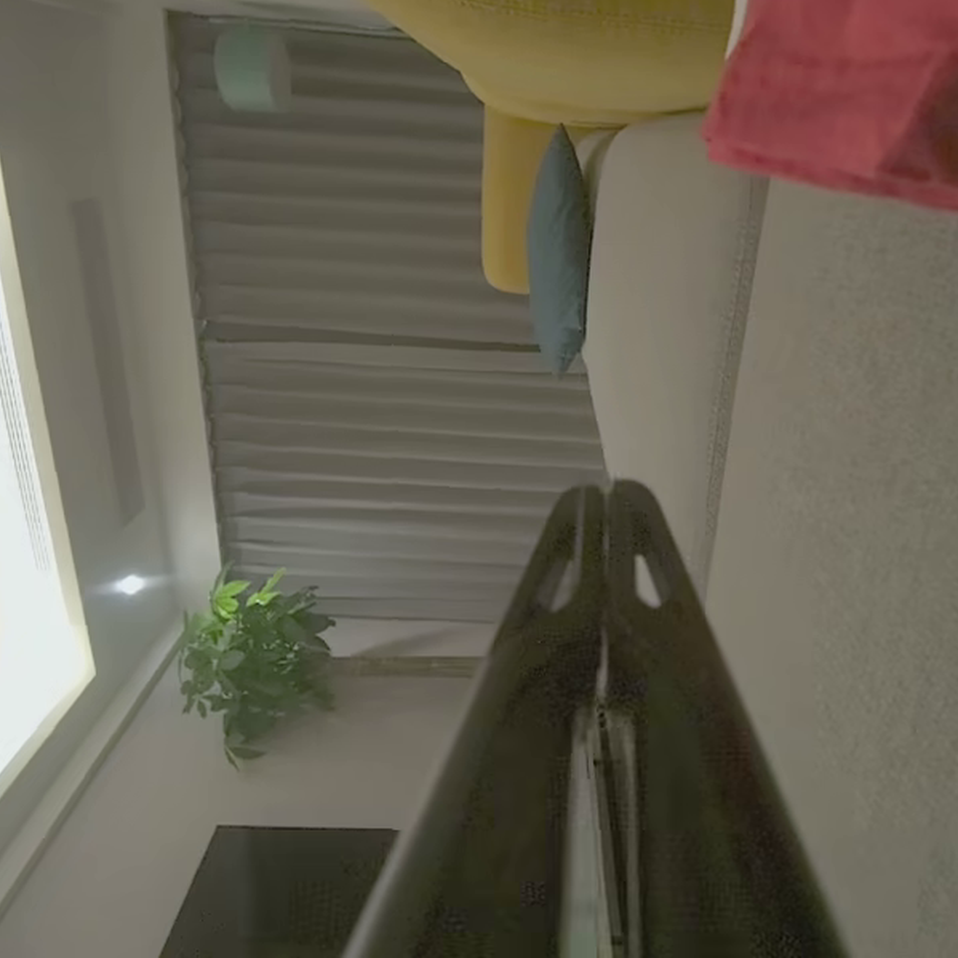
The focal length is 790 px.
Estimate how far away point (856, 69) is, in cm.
12.5
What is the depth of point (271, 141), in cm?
359.1
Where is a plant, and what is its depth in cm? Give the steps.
Position in the image: (253, 661)
Opposite edges: (184, 704), (317, 609)
Apparent span = sqrt((317 - 184)**2 + (704 - 609)**2) = 163 px
Real span ~ 70.7 cm
Distance = focal length * real span / apparent span = 790 * 70.7 / 163 = 342.7 cm
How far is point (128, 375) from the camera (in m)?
3.824
